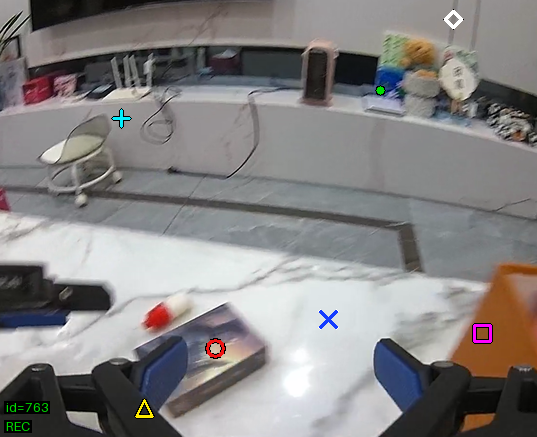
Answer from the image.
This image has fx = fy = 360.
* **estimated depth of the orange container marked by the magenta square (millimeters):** 204
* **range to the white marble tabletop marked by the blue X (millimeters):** 313
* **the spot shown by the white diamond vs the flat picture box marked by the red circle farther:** spot shown by the white diamond
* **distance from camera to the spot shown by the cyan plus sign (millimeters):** 1396
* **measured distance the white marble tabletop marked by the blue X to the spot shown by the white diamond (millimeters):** 1425
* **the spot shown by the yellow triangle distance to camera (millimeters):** 68
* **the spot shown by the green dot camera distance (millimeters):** 1401
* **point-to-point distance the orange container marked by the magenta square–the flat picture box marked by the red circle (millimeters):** 189
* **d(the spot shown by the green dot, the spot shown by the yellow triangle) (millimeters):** 1529
